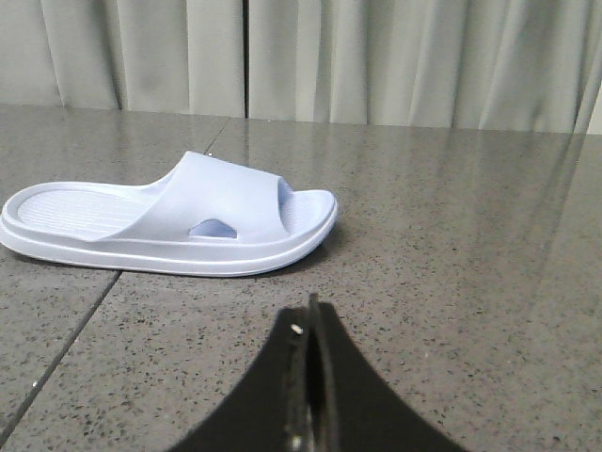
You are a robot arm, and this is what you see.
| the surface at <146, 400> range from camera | 21.1 cm. |
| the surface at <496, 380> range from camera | 23.3 cm. |
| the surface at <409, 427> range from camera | 6.5 cm. |
